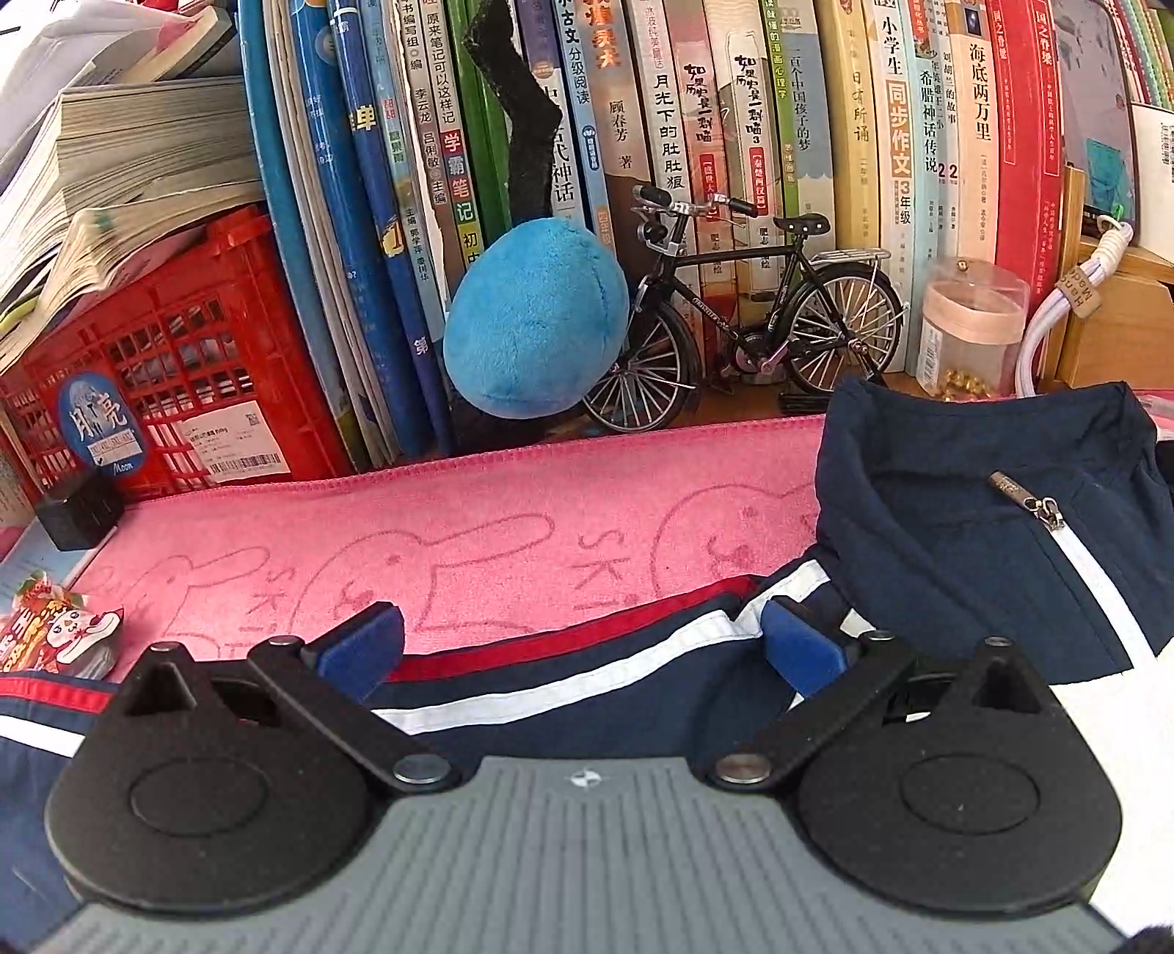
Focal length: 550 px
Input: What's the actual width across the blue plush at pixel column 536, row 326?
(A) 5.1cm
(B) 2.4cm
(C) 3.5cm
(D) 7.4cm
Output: D
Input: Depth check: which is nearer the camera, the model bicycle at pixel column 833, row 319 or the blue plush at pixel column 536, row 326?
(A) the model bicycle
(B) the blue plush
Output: B
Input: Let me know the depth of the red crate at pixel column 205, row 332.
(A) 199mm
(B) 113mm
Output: A
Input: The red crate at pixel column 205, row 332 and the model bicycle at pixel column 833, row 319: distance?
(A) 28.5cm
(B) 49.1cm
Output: A
